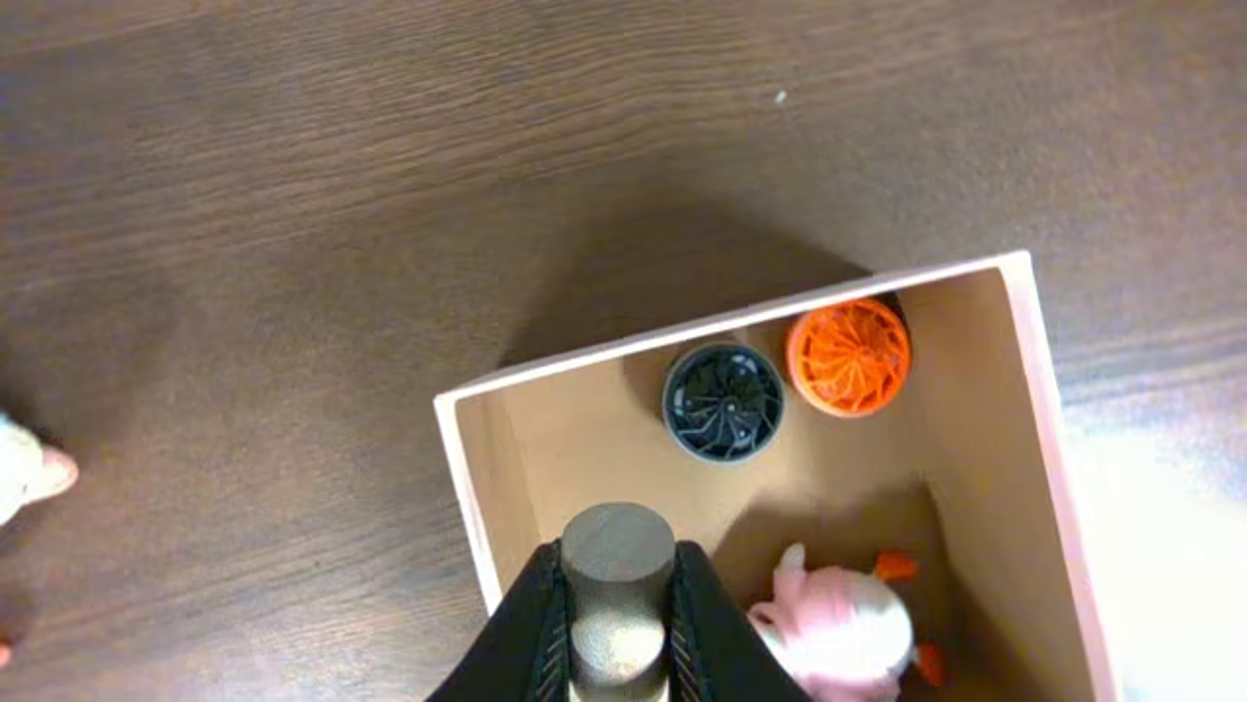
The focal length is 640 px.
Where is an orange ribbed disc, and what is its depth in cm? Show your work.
Position in the image: (846, 338)
Opposite edges: (790, 375), (909, 345)
Apparent span = sqrt((909 - 790)**2 + (375 - 345)**2) = 123 px
Actual span ~ 5.3 cm
Distance from the camera = focal length * actual span / apparent span = 640 * 5.3 / 123 = 27.6 cm
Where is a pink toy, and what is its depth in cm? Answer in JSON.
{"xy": [832, 624], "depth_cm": 25.6}
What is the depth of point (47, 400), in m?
0.286
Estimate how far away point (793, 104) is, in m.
0.291
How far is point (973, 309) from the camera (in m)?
0.228
